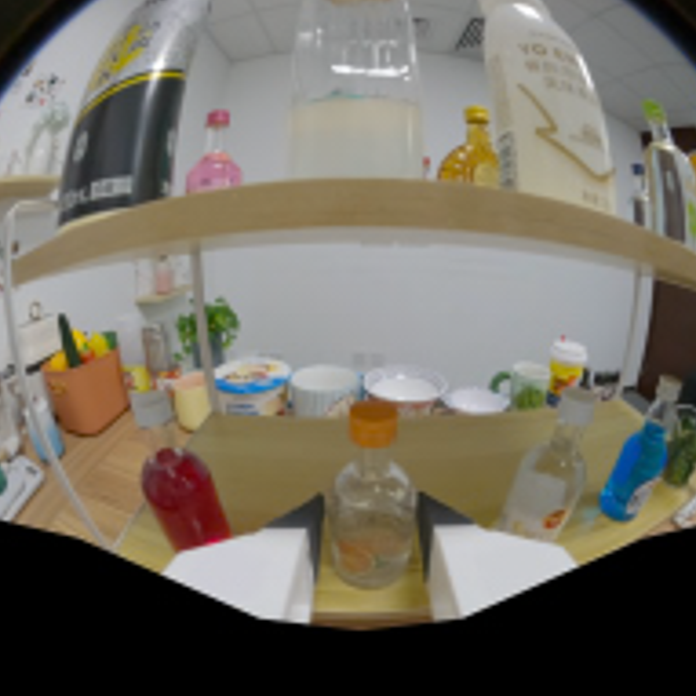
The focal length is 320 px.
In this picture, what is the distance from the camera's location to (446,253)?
181.9cm

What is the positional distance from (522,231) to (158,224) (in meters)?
0.09

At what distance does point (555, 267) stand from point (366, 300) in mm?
1344

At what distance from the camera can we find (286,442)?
0.26m

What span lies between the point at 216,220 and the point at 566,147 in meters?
0.11

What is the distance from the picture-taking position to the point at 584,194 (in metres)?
0.07

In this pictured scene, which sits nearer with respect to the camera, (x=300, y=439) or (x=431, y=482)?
(x=431, y=482)

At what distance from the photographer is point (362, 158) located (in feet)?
0.28

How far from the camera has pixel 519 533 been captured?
4.84 inches

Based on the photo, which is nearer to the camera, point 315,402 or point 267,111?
point 315,402

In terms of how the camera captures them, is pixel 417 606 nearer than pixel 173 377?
Yes

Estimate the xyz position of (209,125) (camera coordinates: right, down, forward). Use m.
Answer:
(-0.102, -0.160, 0.171)

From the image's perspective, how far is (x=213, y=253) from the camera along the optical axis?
1851mm

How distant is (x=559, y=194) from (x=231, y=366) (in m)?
0.58

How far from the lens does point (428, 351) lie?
2.01 metres

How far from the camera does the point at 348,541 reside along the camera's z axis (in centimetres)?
11.3

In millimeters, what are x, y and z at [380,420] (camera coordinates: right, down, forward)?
(11, 25, 105)

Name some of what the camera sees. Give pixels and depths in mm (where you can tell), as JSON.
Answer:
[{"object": "clear bottle", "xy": [548, 482]}, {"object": "tall black-and-white can", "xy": [125, 103]}, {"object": "white bottle", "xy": [544, 89]}, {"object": "blue bottle", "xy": [643, 464]}, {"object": "orange pot", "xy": [85, 395]}, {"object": "orange cap", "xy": [373, 424], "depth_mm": 104}]
